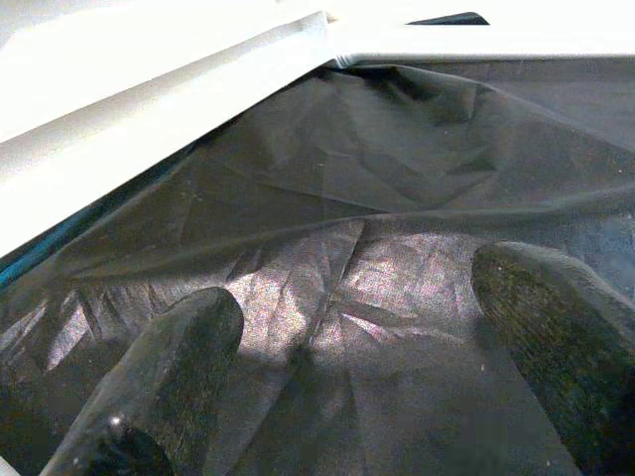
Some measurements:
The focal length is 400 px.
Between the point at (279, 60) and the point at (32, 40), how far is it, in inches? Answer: 8.1 inches
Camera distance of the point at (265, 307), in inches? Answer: 6.1 inches
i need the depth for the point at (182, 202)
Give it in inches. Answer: 9.0 inches
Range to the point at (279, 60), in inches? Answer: 14.4 inches
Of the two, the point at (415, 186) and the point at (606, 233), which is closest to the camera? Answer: The point at (606, 233)
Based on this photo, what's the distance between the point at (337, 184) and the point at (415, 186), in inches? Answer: 1.8 inches
